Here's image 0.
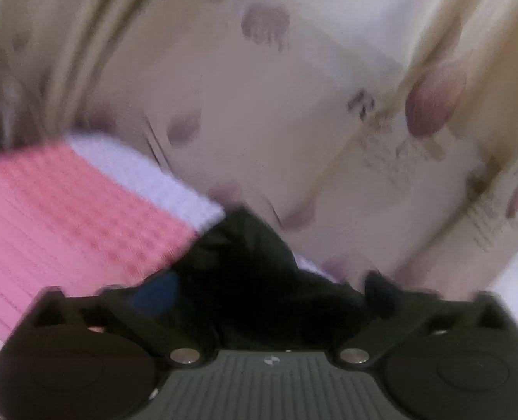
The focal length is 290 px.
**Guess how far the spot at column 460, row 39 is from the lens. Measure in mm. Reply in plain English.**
290 mm or so.

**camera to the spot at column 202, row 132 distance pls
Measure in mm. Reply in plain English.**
About 482 mm.

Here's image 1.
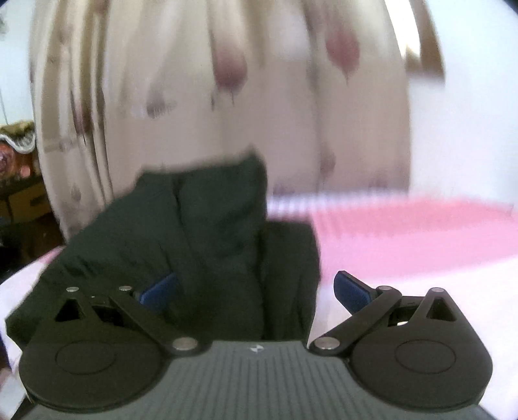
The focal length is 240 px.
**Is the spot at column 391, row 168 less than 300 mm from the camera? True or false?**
False.

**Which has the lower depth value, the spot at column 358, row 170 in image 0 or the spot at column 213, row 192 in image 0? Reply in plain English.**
The spot at column 358, row 170 in image 0 is nearer.

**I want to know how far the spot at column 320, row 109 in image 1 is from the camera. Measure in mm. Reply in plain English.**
Approximately 546 mm.

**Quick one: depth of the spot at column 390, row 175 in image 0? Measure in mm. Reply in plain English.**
Around 417 mm.

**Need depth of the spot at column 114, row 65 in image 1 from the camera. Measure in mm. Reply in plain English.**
The depth is 573 mm.

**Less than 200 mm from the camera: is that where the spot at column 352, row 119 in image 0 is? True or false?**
False.

